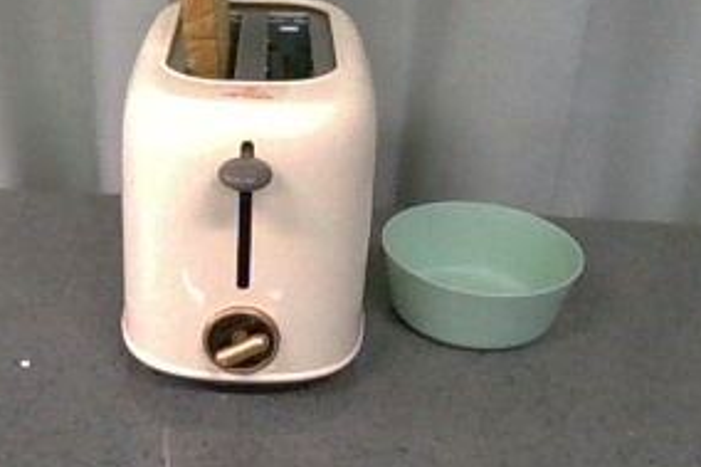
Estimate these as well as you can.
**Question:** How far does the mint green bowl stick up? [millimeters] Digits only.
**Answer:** 48

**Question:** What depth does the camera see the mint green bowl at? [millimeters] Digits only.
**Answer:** 656

